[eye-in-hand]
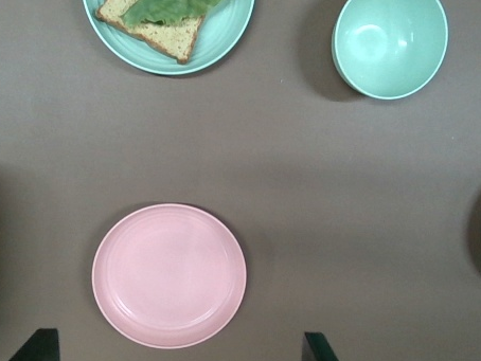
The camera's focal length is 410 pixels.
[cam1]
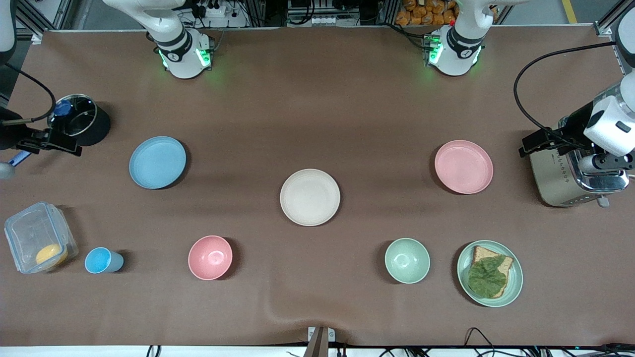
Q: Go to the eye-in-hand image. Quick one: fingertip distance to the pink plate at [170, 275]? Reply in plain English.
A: My estimate: 39.4 cm.
